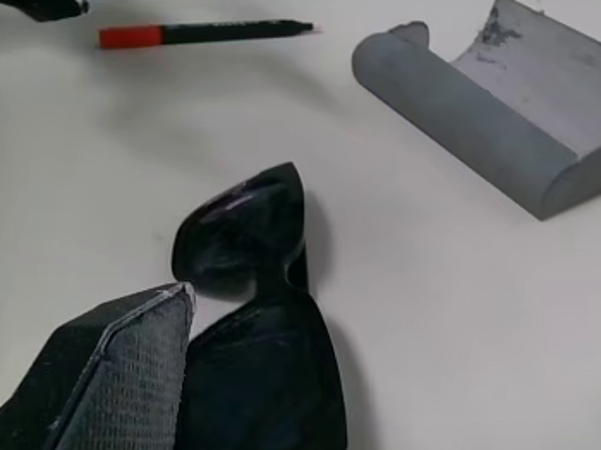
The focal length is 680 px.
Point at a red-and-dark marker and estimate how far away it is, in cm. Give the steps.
Position in the image: (200, 30)
Edge pixels: (98, 39), (311, 29)
Apparent size = √((311 − 98)² + (39 − 29)²) = 213 px
Physical size ≈ 13.1 cm
Depth = focal length × physical size / apparent size = 680 × 13.1 / 213 = 41.8 cm
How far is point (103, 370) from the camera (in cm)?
7.0
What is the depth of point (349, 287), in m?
0.258
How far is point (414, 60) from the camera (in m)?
0.354
